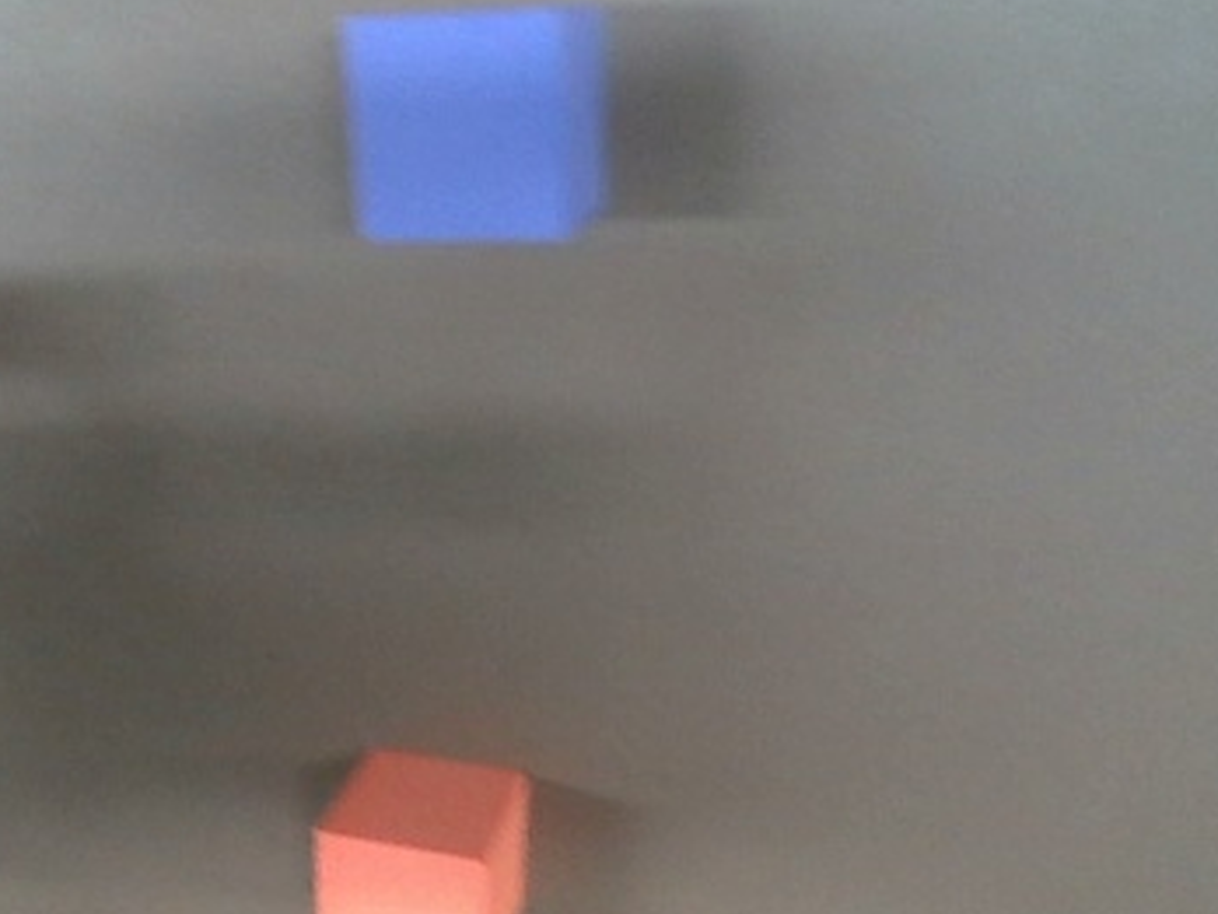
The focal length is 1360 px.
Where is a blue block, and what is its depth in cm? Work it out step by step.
Position in the image: (477, 106)
Opposite edges: (476, 12), (476, 239)
Span in the image = 239 - 12 = 227 px
Actual span: about 5.9 cm
Distance = focal length * actual span / span in the image = 1360 * 5.9 / 227 = 35.3 cm
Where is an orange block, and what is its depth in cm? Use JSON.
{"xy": [425, 842], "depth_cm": 46.9}
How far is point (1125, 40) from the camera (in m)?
0.36
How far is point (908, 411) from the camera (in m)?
0.42
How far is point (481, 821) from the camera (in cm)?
48.1
